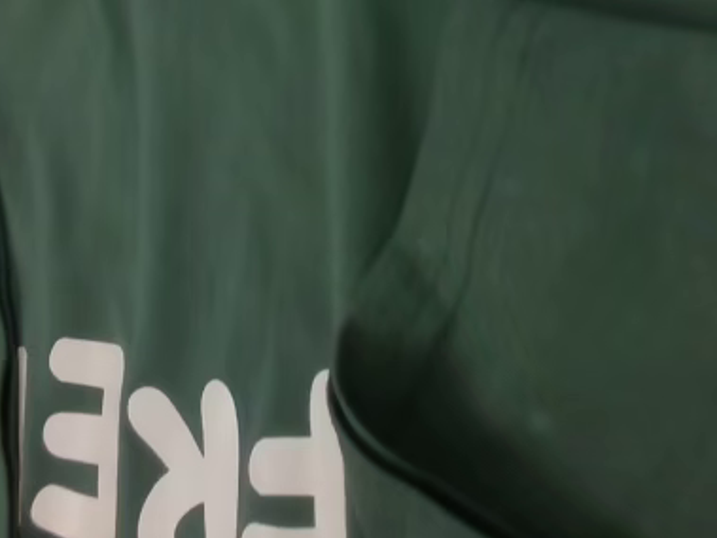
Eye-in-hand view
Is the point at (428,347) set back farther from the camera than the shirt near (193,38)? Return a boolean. false
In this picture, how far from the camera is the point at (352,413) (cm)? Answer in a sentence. The estimated depth of the point at (352,413) from the camera is 23.4 centimetres.
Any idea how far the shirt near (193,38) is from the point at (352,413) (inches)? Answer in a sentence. The distance of the shirt near (193,38) from the point at (352,413) is about 4.3 inches.
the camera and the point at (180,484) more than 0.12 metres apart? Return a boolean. true
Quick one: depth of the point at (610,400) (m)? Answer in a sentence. The point at (610,400) lies at roughly 0.207 metres from the camera.
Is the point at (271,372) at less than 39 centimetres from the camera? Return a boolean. true
